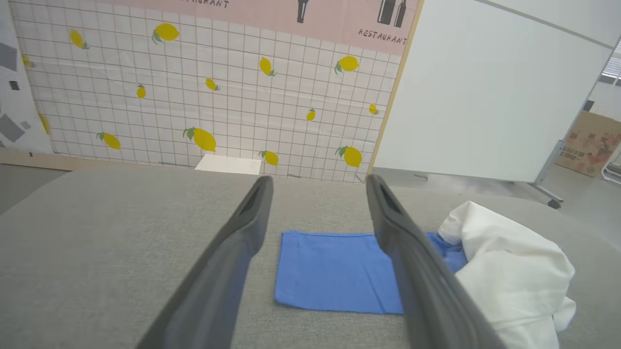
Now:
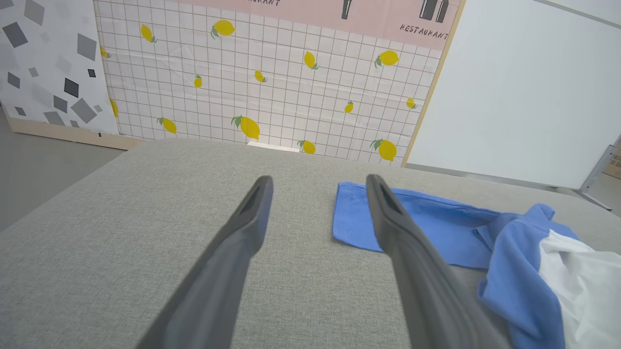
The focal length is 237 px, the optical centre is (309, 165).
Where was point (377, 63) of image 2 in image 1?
[337, 69]
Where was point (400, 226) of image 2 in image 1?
on the gripper
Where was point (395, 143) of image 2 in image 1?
[360, 150]
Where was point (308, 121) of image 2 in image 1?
[269, 131]
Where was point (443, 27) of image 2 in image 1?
[401, 32]
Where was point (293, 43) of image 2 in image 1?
[247, 49]
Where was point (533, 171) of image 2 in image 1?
[491, 169]
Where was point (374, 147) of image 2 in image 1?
[339, 154]
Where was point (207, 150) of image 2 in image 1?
[136, 182]
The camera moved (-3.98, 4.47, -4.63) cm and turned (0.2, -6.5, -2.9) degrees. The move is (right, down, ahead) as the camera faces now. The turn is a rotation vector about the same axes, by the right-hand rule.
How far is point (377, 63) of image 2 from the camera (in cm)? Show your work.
Same point in image 1: (337, 69)
Lens distortion: small
Without the rotation = (337, 69) rotated by (-0.2, 6.5, 2.9) degrees = (370, 70)
Disparity in x = 370 − 377 = -7 px, too small to triangulate
Estimated depth ≈ 85.2 cm
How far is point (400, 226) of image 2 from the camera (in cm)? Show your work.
Same point in image 1: it moves with the camera, so can't triangulate
Estimated depth ≈ 7.8 cm
